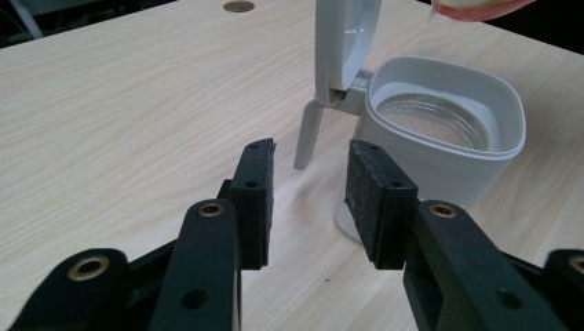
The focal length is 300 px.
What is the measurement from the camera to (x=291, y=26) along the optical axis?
428mm

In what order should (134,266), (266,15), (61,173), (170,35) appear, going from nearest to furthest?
(134,266), (61,173), (170,35), (266,15)

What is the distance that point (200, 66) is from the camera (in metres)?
0.352

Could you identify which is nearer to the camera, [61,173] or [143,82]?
[61,173]

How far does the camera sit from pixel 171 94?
1.034 feet

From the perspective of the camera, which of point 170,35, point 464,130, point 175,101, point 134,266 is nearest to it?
point 134,266

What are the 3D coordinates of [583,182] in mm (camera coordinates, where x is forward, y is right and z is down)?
(253, 248, 14)

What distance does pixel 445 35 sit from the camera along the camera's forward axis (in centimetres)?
42.9

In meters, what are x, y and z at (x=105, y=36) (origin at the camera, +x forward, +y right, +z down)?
(0.394, -0.248, -0.172)

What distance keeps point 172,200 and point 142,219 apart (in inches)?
0.97

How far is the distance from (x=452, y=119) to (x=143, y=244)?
21.4 cm

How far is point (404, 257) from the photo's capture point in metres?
0.084

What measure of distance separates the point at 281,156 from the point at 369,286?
0.125 metres

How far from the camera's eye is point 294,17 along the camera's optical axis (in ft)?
1.482

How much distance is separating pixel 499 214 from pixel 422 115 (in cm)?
11.2

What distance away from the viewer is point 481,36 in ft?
1.414

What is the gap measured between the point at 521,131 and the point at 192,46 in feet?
1.204

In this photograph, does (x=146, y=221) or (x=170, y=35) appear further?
(x=170, y=35)

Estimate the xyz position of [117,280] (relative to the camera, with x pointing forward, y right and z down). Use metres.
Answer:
(0.056, -0.033, 0.022)

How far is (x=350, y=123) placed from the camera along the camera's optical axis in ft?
0.964

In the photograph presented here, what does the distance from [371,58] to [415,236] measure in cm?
34.5

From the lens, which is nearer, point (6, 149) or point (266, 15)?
point (6, 149)

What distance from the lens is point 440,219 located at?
0.233 feet
